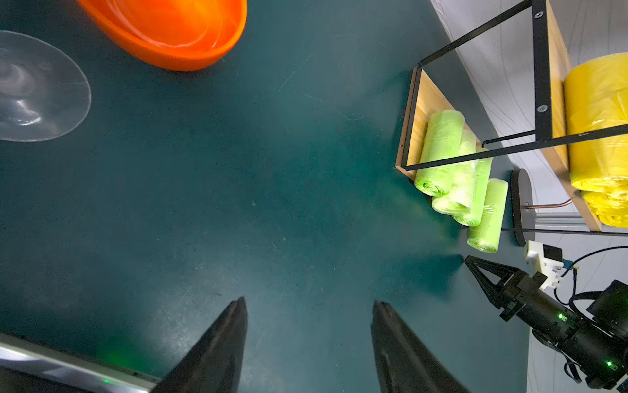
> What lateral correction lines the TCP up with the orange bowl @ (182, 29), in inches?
4.4 in left
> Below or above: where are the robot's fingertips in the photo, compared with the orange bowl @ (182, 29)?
below
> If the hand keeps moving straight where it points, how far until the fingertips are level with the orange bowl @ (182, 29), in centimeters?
16.5 cm
